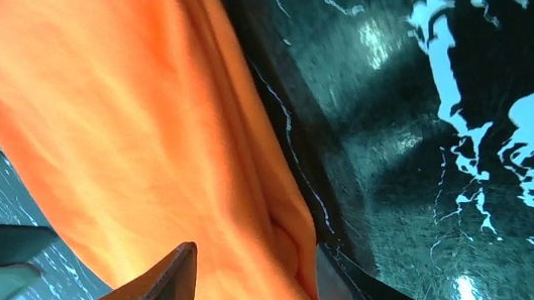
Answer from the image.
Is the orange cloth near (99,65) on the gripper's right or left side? left
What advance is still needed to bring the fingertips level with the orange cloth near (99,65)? 58 mm
